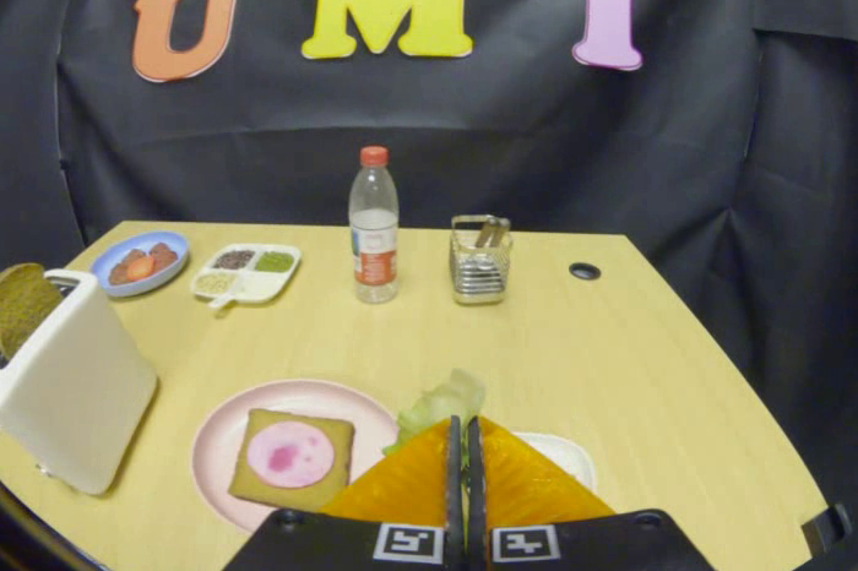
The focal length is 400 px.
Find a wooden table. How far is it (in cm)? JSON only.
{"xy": [667, 387], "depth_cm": 41.2}
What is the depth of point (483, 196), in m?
0.895
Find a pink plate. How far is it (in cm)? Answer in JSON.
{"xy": [213, 449], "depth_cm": 25.7}
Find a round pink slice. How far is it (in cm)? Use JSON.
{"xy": [291, 455], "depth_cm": 26.6}
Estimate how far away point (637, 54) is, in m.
0.734
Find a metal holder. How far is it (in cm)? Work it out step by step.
Location: (479, 261)
Edges: (449, 260), (510, 260)
Size in the image = 510 - 449 = 61 px
True size ~ 9.0 cm
Distance from the camera = focal length * true size / size in the image = 400 * 9.0 / 61 = 59.0 cm
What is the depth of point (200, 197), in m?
0.749
